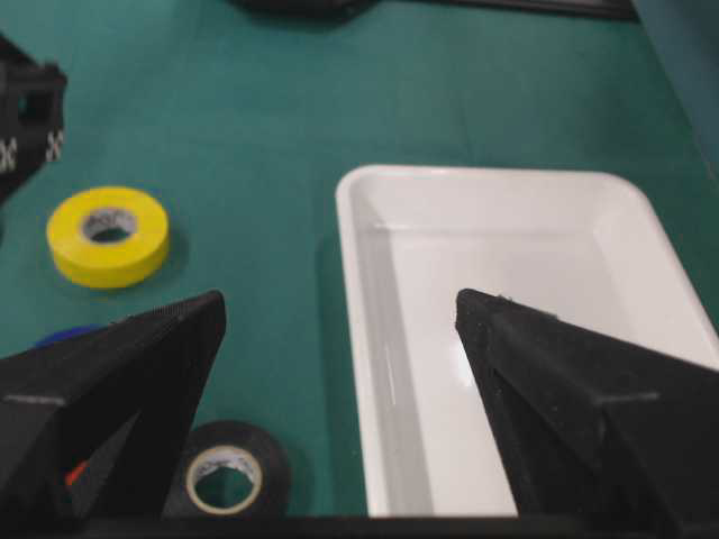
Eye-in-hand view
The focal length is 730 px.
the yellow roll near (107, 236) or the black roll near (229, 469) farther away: the yellow roll
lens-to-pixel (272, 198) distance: 20 inches
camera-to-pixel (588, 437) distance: 4 inches
